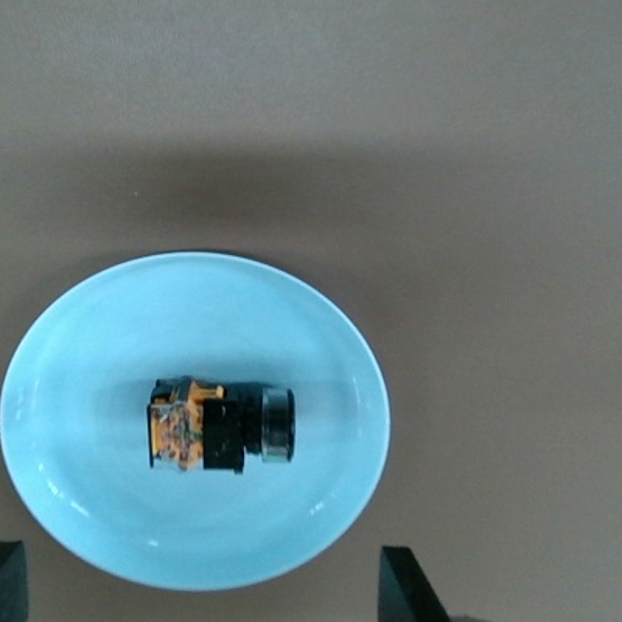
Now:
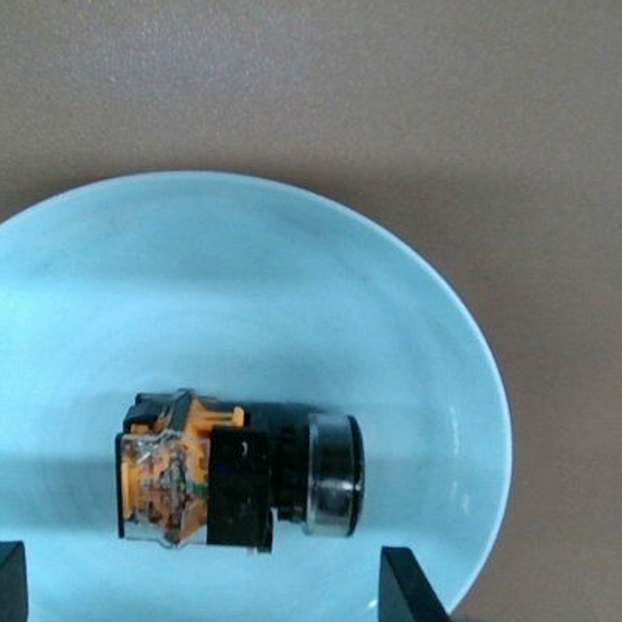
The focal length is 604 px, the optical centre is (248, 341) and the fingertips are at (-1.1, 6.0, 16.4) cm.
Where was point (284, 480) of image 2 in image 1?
[248, 429]
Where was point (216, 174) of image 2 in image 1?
[205, 253]
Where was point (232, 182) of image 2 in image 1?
[215, 257]
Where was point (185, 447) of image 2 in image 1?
[188, 411]
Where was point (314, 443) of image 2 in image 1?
[265, 407]
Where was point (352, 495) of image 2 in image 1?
[288, 436]
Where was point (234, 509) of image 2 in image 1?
[218, 447]
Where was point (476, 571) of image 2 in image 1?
[373, 486]
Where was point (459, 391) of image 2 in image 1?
[359, 372]
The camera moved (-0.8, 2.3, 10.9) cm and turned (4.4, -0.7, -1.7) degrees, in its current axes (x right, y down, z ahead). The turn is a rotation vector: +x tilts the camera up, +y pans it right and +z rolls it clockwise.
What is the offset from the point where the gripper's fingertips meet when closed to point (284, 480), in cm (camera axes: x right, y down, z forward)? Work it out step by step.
Same point in image 1: (248, 429)
Lens distortion: small
Corrected for the turn = (248, 429) rotated by (-4.4, 0.7, 1.7) degrees = (252, 477)
Disparity in x = 252 - 284 = -32 px
Pixels from centre = 252 - 248 = 4 px
Depth = (focal length * move right - pixels from centre * move ahead) / disparity = (604 * (-0.8) - 4 * 10.9) / (-32) = (-483.2 - 43.6) / (-32) = -526.8 / (-32) = 16.5 cm
Right of the camera = (x - centre x) * depth / focal length = (284 - 248) * 16.5 / 604 = 1.0 cm
Down from the camera = (y - centre y) * depth / focal length = (480 - 341) * 16.5 / 604 = 3.8 cm
Offset = (right, down, depth) - fingertips = (1.0, 3.8, 16.5) - (-1.1, 6.0, 16.4) = (2.1, -2.2, 0.1) cm
Between the fingers? no
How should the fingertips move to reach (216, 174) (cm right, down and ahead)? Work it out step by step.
Same point in image 1: (205, 253)
Lens distortion: small
Corrected for the turn = (205, 253) rotated by (-4.4, 0.7, 1.7) degrees = (215, 299)
Disparity in y = 299 - 174 = 125 px
Pixels from centre = 299 - 341 = -42 px
Depth = (focal length * move down - pixels from centre * move ahead) / disparity = (604 * 2.3 - (-42) * 10.9) / 125 = (1389.2 - (-457.8)) / 125 = 1847 / 125 = 14.8 cm
Right of the camera = (x - centre x) * depth / focal length = (216 - 248) * 14.8 / 604 = -0.8 cm
Down from the camera = (y - centre y) * depth / focal length = (174 - 341) * 14.8 / 604 = -4.1 cm
Offset = (right, down, depth) - fingertips = (-0.8, -4.1, 14.8) - (-1.1, 6.0, 16.4) = (0.3, -10.1, -1.6) cm
Between the fingers? no
